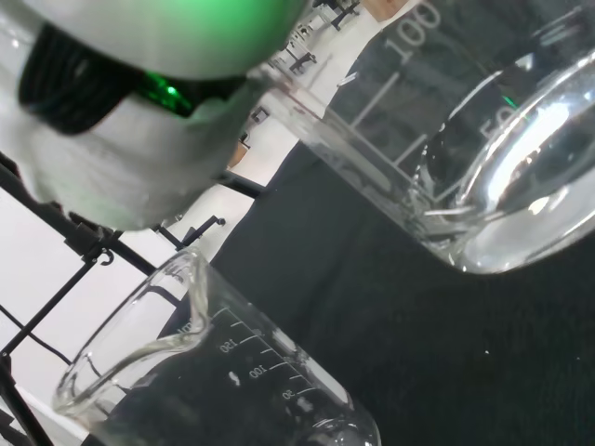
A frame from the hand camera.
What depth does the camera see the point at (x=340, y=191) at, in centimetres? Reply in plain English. From the lens, the point at (x=340, y=191) is about 44.4 cm away.
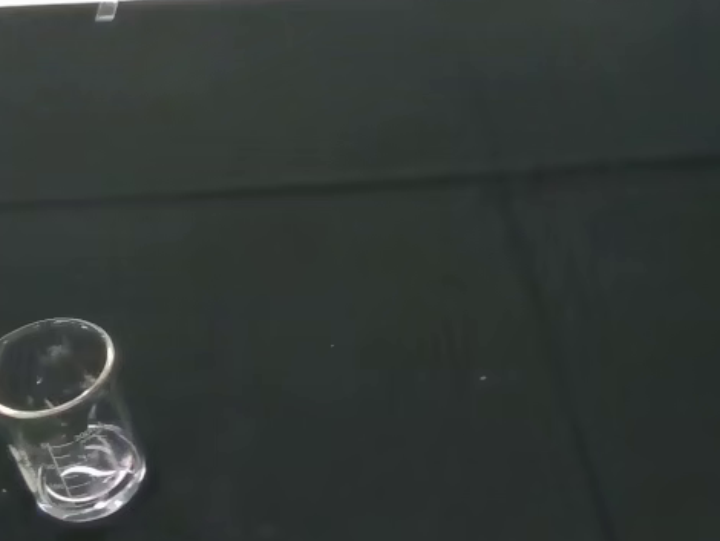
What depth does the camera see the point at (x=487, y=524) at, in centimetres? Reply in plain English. From the lens, the point at (x=487, y=524) is about 50.4 cm away.
